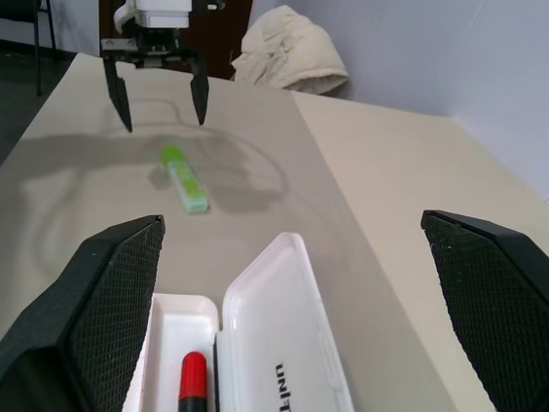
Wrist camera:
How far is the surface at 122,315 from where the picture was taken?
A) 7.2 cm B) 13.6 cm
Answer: A
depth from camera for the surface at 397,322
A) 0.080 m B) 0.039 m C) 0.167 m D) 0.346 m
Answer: D
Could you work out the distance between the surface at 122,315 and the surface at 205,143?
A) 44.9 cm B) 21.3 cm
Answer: A
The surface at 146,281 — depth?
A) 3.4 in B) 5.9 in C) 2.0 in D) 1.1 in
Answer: A
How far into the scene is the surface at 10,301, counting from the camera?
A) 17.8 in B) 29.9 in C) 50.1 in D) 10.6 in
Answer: D
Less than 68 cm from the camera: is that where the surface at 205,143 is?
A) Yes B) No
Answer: A
